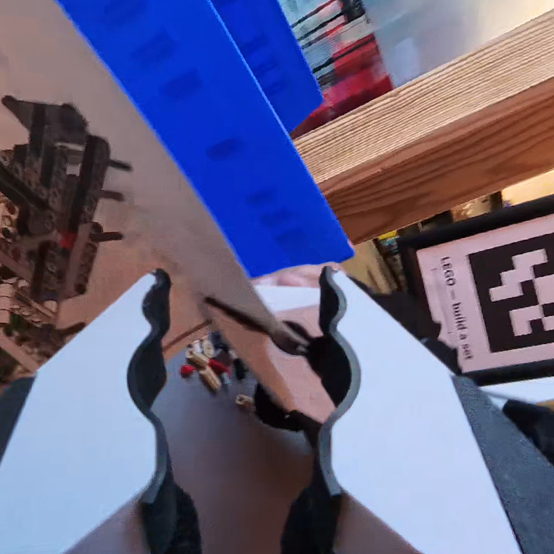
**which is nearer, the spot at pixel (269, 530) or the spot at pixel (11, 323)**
spot at pixel (11, 323)

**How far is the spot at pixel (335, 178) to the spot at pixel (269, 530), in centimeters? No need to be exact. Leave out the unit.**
63

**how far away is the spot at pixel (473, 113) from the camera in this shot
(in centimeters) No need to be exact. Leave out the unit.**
77

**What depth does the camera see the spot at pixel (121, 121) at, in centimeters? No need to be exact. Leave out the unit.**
13

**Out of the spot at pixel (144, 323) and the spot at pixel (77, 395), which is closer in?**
spot at pixel (77, 395)

